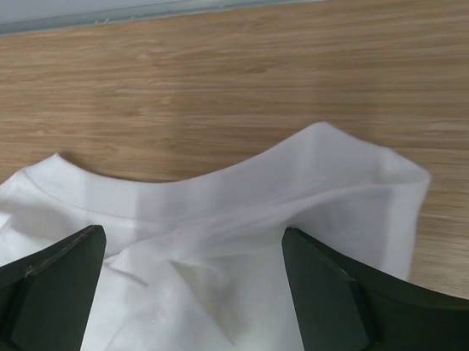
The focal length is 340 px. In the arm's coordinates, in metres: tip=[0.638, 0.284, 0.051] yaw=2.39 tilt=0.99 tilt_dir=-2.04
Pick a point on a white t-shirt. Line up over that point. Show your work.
White t-shirt: at (193, 319)
Going straight down, the gripper lands at: (208, 232)
Gap right in the picture ~ -0.009 m
Gap up in the picture ~ -0.044 m
Picture right, in the arm's axes = (cos(yaw), sin(yaw)) = (cos(2.39), sin(2.39)) = (-0.731, 0.683)
Picture up, in the arm's axes = (-sin(yaw), cos(yaw)) = (-0.683, -0.731)
Move = gap right * picture right + gap up * picture up = -0.009 * (-0.731, 0.683) + (-0.044) * (-0.683, -0.731) = (0.037, 0.026) m
Target = tip + move = (0.638, 0.284) + (0.037, 0.026) = (0.675, 0.310) m
Distance to move = sqrt(0.037**2 + 0.026**2) = 0.045 m
Lined up to begin with (within 0.02 m)? 0.045 >= 0.02, so no
